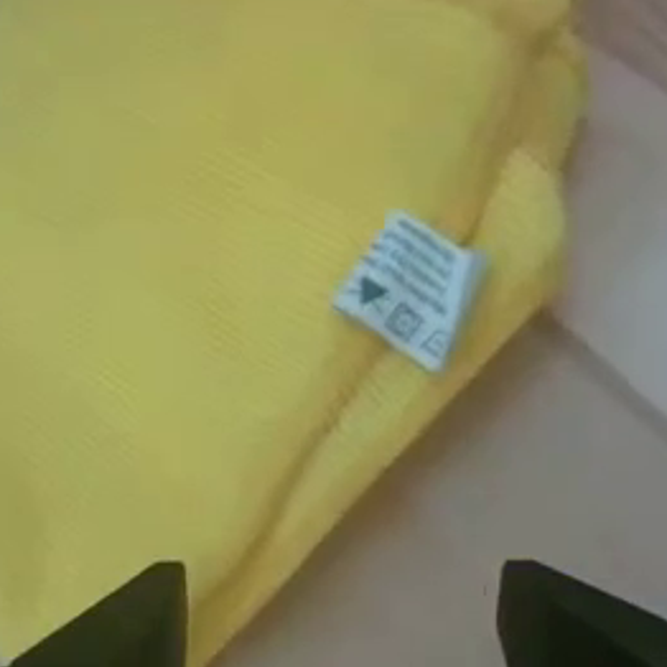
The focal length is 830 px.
The camera is separated from the small white label near (408, 283) by 6 inches.
